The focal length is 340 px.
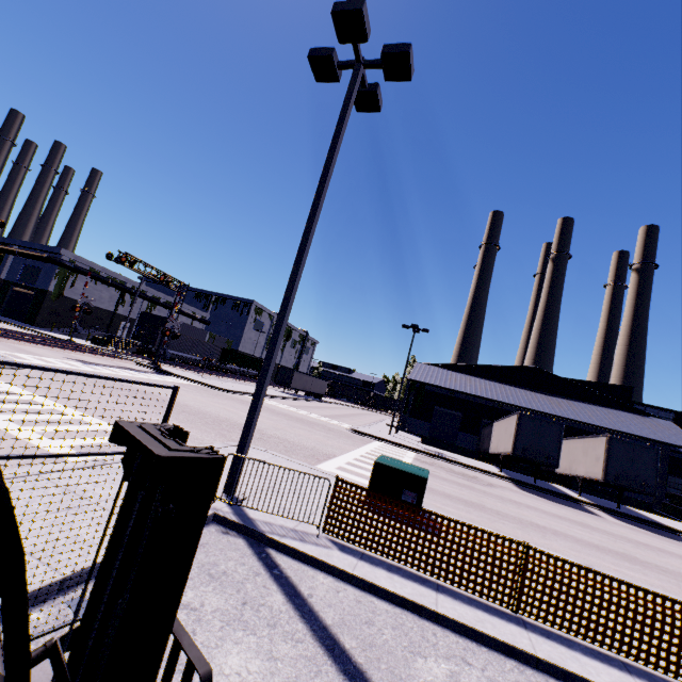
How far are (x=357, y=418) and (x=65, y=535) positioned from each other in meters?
40.6

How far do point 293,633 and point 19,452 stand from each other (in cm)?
654

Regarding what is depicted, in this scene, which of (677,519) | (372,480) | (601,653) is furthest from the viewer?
(677,519)

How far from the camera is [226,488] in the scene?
6.52 metres

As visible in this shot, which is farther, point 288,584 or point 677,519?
point 677,519

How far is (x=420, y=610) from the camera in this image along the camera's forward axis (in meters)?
4.75

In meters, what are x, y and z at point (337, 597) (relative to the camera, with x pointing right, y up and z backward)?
(-0.05, -3.48, -4.63)

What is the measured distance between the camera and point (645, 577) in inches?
388

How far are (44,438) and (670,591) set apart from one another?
641 inches

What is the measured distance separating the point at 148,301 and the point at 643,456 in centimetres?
6436

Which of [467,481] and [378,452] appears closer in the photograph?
[467,481]

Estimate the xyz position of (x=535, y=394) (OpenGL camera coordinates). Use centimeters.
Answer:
(1950, -540, -3419)

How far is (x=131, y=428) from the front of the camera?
1.83 metres

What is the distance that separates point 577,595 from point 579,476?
22473 mm

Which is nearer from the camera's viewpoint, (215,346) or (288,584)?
(288,584)

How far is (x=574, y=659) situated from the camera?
4.47m

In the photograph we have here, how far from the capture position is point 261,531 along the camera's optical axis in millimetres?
5598

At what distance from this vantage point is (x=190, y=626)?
3471 mm

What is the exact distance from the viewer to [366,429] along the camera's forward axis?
2812 cm

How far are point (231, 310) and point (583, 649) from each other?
241 ft

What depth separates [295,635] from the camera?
374 cm

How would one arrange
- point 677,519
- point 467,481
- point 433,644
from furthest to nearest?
point 677,519, point 467,481, point 433,644

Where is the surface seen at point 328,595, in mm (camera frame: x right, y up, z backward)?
(-166, -3450, -4629)
